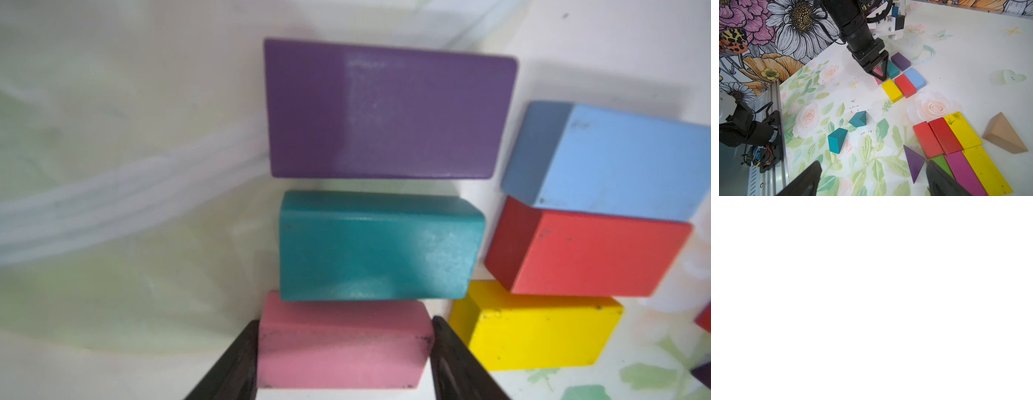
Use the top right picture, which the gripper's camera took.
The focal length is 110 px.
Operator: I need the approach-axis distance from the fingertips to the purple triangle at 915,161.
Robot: 6.3 cm
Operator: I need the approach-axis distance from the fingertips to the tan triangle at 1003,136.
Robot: 6.6 cm
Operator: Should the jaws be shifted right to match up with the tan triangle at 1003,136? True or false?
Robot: true
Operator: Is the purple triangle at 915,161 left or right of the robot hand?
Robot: right
